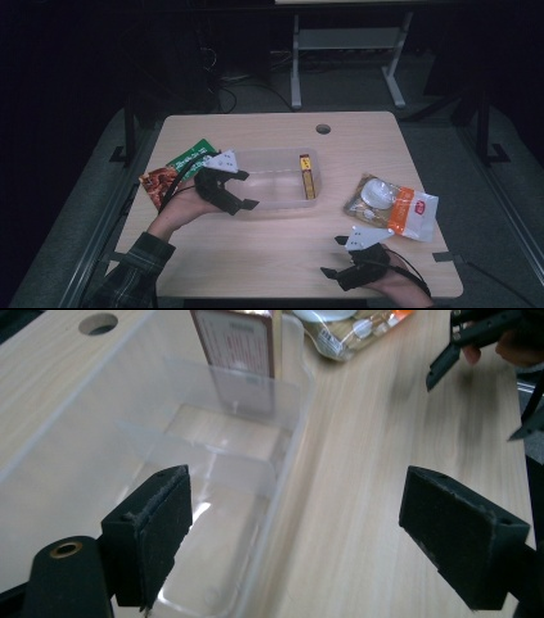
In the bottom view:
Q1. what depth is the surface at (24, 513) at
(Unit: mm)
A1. roughly 166 mm

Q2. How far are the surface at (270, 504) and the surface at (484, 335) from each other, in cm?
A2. roughly 23.4 cm

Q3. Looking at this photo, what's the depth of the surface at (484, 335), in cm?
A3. roughly 23.6 cm

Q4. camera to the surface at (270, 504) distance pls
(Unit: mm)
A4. roughly 239 mm

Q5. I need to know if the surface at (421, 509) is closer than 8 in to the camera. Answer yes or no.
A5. yes

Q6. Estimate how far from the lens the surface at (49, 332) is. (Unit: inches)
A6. roughly 14.1 in

